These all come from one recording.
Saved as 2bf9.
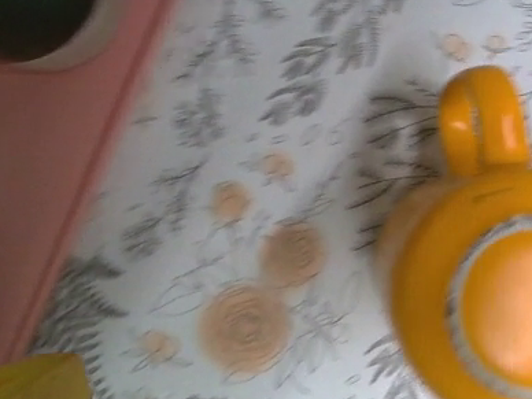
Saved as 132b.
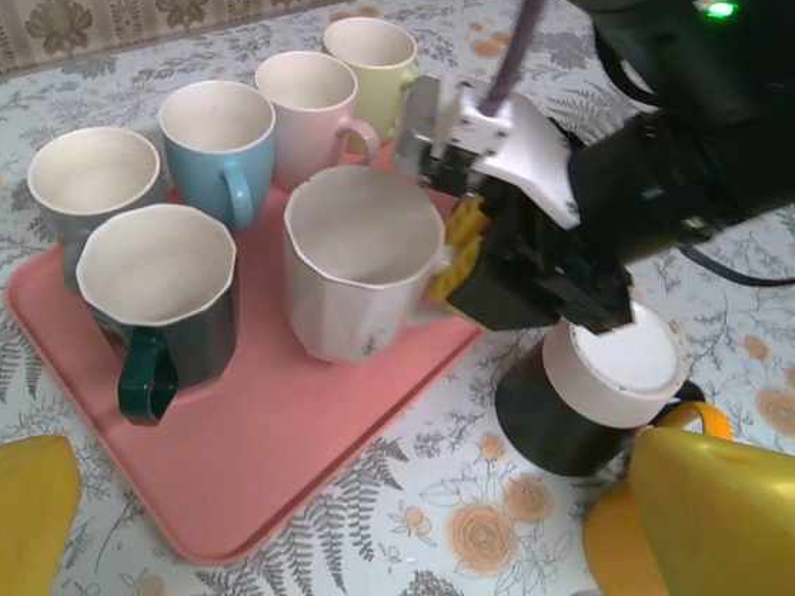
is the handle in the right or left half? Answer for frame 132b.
Left.

